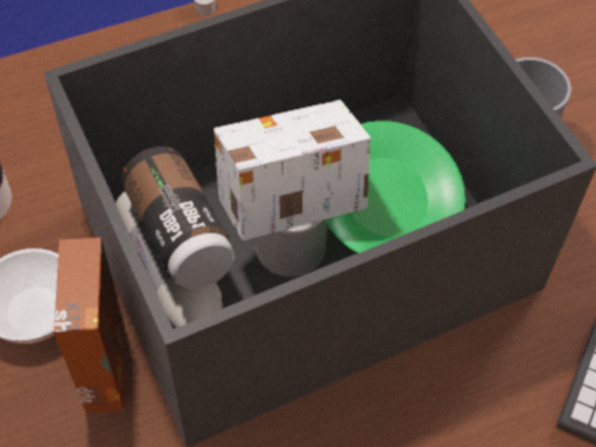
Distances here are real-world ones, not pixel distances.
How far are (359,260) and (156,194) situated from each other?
234 mm

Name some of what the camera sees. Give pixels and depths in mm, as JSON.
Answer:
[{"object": "box", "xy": [90, 324], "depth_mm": 861}, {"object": "bowl", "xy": [19, 296], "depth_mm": 1065}]

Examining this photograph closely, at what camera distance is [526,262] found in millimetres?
1003

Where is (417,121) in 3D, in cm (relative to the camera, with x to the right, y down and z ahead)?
(13.8, -11.7, 119.6)

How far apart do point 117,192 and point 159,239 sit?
18.0 cm

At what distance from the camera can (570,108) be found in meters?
1.22

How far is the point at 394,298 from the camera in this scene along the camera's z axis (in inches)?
36.51

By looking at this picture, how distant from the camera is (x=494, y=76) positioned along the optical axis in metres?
0.99

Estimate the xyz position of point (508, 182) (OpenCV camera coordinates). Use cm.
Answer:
(21.2, -4.1, 104.8)

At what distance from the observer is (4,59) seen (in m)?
1.24

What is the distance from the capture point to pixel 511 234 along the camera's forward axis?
93.2 cm

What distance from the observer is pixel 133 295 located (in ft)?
3.00

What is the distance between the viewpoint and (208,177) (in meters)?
1.15
